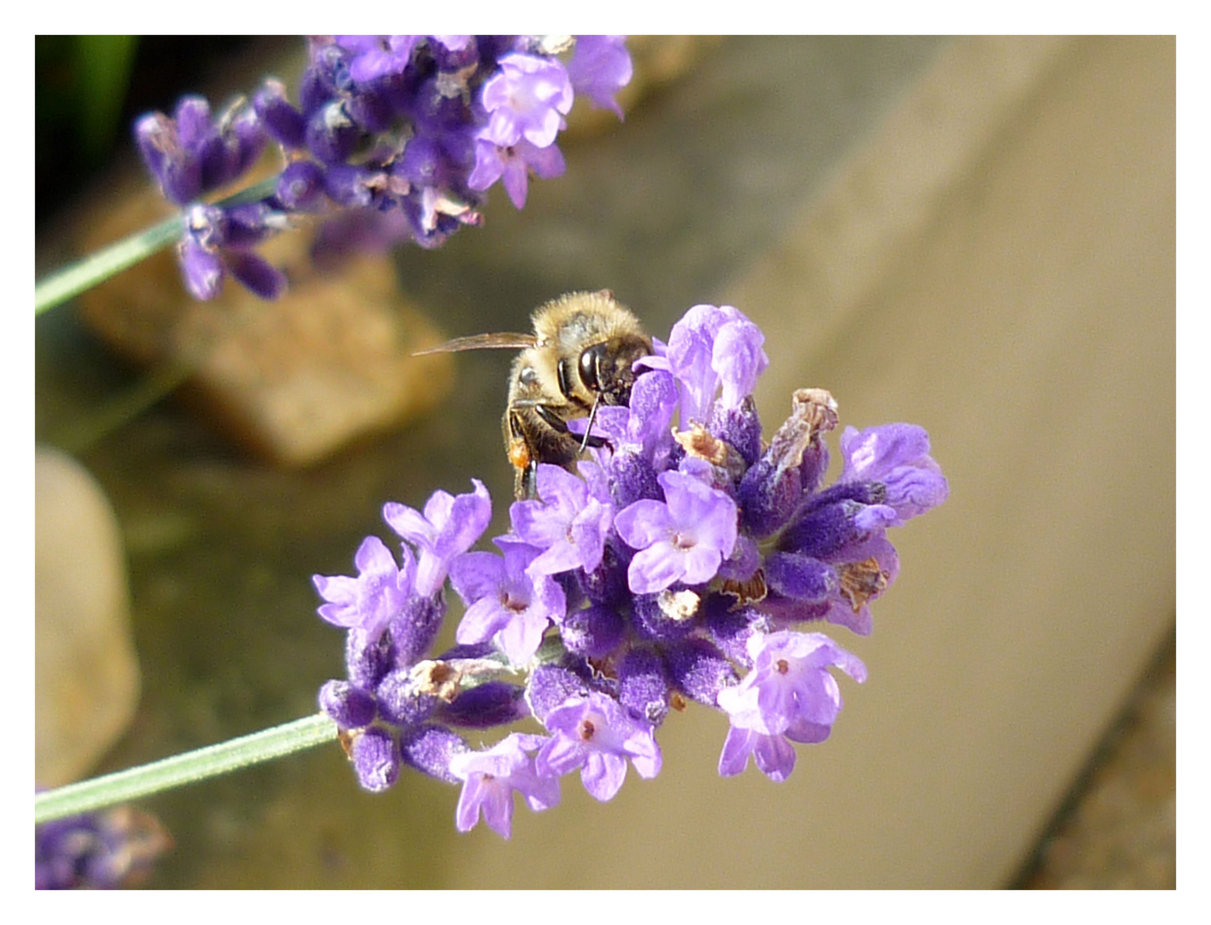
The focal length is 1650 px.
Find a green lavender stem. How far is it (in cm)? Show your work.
Position in the image: (182, 769)
Opposite edges: (34, 810), (334, 725)
Span in pixels = √((334 − 34)² + (810 − 725)²) = 312 px
Actual span ≈ 2.2 cm
Depth = focal length × actual span / span in pixels = 1650 × 2.2 / 312 = 11.6 cm
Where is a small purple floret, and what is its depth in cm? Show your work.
Position in the image: (783, 699)
Opposite edges: (727, 775), (829, 638)
Span in pixels = √((829 − 727)² + (775 − 638)²) = 171 px
Actual span ≈ 1.1 cm
Depth = focal length × actual span / span in pixels = 1650 × 1.1 / 171 = 10.6 cm
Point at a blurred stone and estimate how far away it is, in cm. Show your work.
Position in the image: (272, 346)
Opposite edges: (82, 248), (439, 397)
Span in pixels = √((439 − 82)² + (397 − 248)²) = 387 px
Actual span ≈ 5.0 cm
Depth = focal length × actual span / span in pixels = 1650 × 5.0 / 387 = 21.3 cm
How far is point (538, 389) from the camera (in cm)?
12.5
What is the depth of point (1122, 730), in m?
0.284
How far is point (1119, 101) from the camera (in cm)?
22.2
